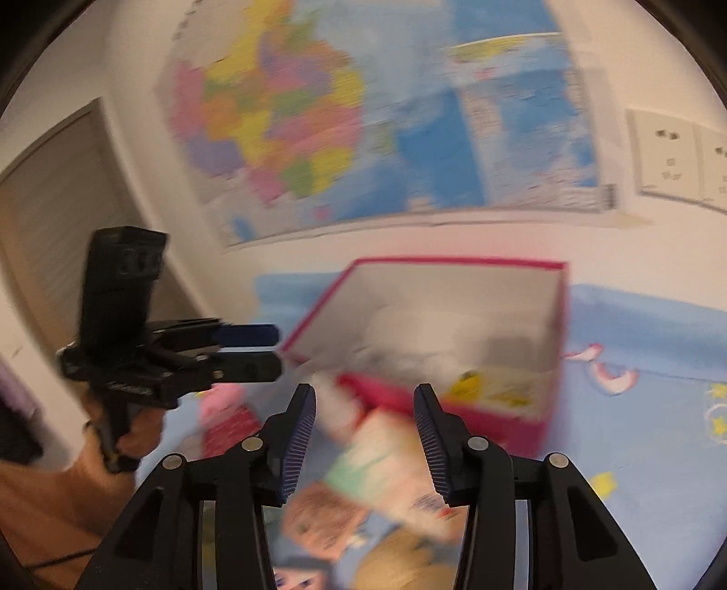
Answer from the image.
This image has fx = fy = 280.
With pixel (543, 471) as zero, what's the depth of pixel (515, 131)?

The difference in camera distance, pixel (515, 131) minus pixel (543, 471), is 141 mm.

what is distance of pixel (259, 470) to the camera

The camera sees pixel (259, 470) at a depth of 66 mm.

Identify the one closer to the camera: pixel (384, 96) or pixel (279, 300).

When pixel (384, 96) and pixel (279, 300) are compared by distance to the camera, the closer is pixel (384, 96).

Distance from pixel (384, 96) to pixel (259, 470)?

Straight-line distance, pixel (259, 470) to pixel (384, 96): 356 mm.

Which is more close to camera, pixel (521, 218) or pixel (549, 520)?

Of pixel (521, 218) and pixel (549, 520), nearest the camera position is pixel (549, 520).

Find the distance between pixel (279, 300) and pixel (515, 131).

The estimated distance from pixel (515, 131) to pixel (279, 300) is 589 mm.

